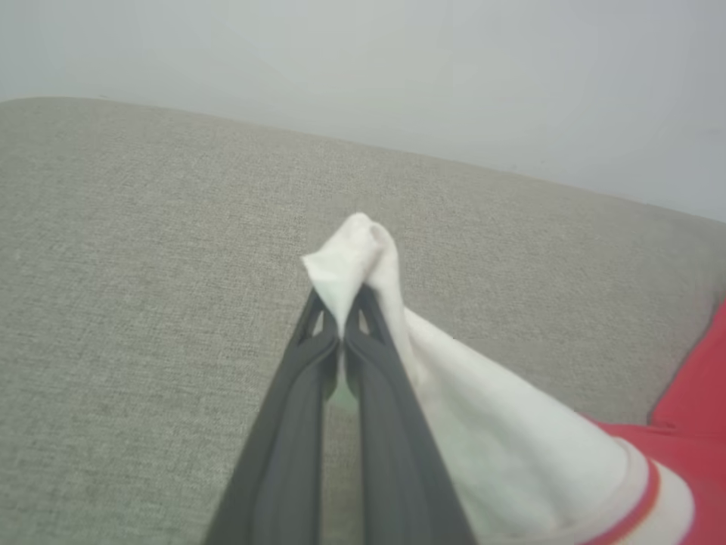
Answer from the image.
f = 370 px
1. distance from camera to the pale wall located at (402, 69)? Use a full sentence.
Seen from the camera, the pale wall located at (402, 69) lies at a depth of 497 mm.
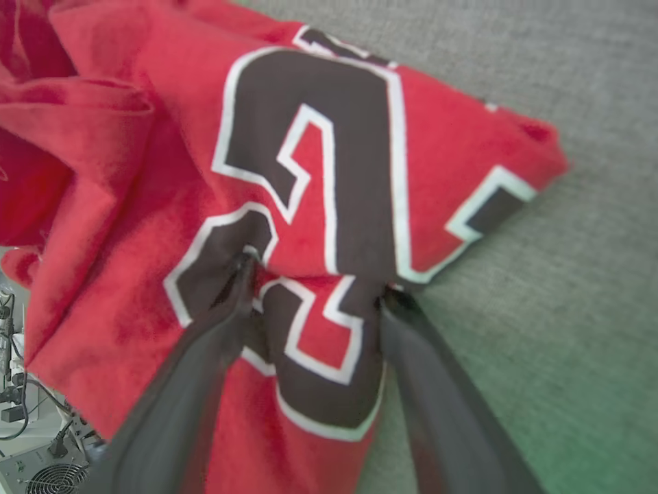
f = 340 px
2. distance from camera to pixel (514, 363)? Use a full sentence.
Seen from the camera, pixel (514, 363) lies at a depth of 82 mm.
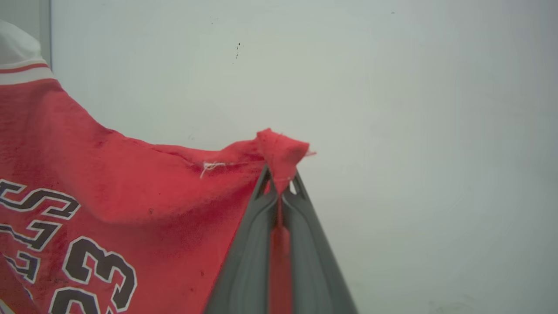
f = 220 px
3. distance from camera to pixel (193, 77)? Use a full sentence.
Seen from the camera, pixel (193, 77) lies at a depth of 574 mm.
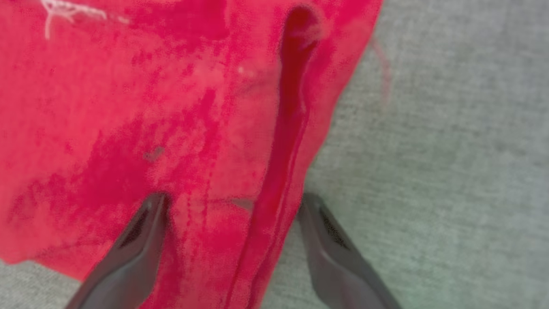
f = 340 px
4. distance from camera to the folded hem located at (270, 215)? Use a full sentence.
Seen from the camera, the folded hem located at (270, 215) lies at a depth of 92 mm.
